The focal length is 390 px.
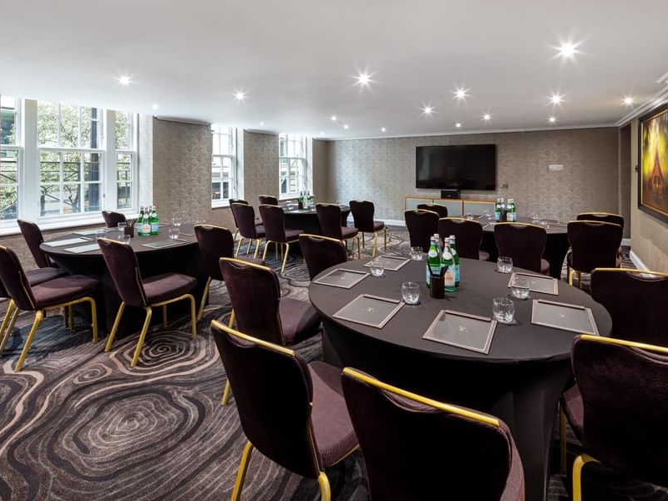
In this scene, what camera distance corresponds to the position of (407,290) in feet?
6.22

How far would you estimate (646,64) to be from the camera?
3.64 m

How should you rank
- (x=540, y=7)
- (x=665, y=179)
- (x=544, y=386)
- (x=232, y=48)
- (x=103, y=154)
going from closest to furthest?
1. (x=544, y=386)
2. (x=540, y=7)
3. (x=232, y=48)
4. (x=665, y=179)
5. (x=103, y=154)

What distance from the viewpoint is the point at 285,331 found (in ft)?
7.61

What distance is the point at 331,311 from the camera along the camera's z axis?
1796mm

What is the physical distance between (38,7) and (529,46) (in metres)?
3.42

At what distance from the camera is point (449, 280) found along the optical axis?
6.82 feet

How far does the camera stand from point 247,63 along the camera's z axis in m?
3.60

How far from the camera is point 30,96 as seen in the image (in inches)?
192

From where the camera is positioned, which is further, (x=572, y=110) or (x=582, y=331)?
(x=572, y=110)

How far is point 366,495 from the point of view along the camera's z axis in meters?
1.77

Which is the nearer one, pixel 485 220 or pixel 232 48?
pixel 232 48

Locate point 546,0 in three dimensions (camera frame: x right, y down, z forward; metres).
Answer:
(1.24, -1.46, 2.30)

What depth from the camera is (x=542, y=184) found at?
8.95 m

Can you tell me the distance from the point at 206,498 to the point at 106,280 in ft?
7.71

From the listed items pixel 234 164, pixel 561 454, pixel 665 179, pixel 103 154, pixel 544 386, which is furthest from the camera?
pixel 234 164

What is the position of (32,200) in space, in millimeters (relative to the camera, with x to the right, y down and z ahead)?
(-4135, -680, 5398)

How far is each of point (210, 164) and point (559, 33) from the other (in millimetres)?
6457

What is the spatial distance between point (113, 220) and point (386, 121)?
518 centimetres

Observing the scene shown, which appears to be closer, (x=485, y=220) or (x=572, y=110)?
(x=485, y=220)

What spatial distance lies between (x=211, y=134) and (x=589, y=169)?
795 centimetres

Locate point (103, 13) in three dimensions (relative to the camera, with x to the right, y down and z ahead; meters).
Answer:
(-1.45, -1.49, 2.48)

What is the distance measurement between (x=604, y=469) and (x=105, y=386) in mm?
2954
